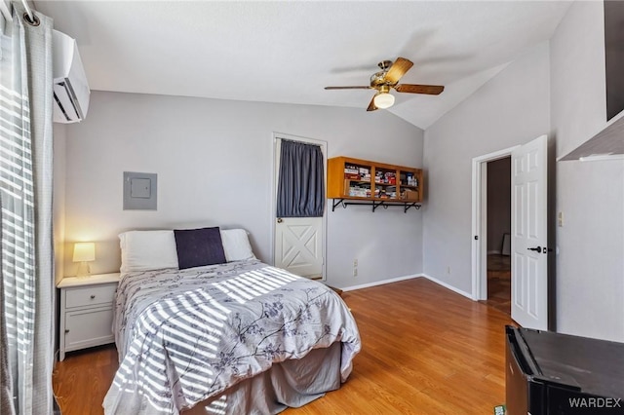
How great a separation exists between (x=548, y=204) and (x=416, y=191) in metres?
2.28

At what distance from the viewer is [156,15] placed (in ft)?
6.31

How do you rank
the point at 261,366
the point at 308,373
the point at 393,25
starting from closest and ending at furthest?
1. the point at 261,366
2. the point at 308,373
3. the point at 393,25

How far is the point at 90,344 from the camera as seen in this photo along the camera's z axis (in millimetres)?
2592

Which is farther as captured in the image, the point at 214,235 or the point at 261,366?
the point at 214,235

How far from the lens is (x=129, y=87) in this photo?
115 inches

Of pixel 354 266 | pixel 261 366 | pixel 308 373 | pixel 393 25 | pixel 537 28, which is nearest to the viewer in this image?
pixel 261 366

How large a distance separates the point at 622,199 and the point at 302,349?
7.62ft

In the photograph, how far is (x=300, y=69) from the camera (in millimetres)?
2977

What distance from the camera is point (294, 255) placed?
13.7 feet

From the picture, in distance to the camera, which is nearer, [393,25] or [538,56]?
[393,25]

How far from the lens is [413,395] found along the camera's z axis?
6.72ft

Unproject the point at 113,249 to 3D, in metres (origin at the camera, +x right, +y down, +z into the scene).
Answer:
(-2.02, 0.43, 3.00)

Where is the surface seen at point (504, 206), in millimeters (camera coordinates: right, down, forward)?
(4684, -36, 7145)

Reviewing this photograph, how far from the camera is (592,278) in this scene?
2.28 m

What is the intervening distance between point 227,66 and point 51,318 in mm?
2317

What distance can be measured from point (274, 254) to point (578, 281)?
10.3ft

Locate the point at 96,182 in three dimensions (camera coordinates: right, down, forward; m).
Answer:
(-2.15, -0.25, 2.93)

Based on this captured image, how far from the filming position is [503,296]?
428 cm

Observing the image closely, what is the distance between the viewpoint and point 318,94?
12.5 ft

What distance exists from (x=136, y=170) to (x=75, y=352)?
1.76 m

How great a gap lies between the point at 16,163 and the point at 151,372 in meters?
1.19

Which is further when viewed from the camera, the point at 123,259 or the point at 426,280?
the point at 426,280
